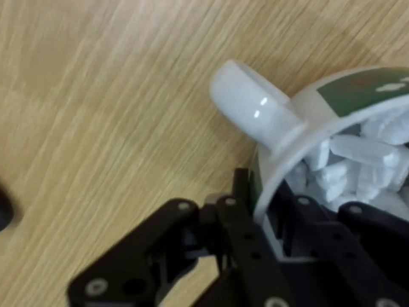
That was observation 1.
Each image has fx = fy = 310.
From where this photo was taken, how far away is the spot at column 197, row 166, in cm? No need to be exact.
21
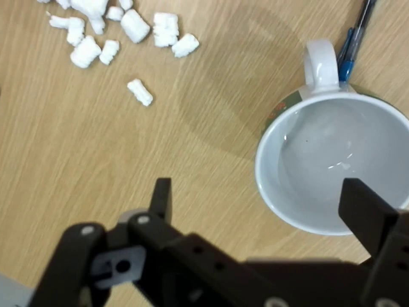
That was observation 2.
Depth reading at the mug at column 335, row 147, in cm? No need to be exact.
32
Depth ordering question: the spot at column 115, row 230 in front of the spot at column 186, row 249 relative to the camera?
nope
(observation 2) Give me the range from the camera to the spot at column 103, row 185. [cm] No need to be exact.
41
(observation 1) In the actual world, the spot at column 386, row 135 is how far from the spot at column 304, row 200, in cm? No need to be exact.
5
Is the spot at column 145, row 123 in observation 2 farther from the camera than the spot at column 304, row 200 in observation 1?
yep
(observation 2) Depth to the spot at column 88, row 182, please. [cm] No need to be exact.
41
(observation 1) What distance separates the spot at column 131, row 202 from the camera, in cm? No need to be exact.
23
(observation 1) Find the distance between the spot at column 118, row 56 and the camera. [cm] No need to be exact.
19
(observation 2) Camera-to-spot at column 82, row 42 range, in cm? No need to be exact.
33
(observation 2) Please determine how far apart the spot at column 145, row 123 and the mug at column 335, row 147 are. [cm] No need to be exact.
21
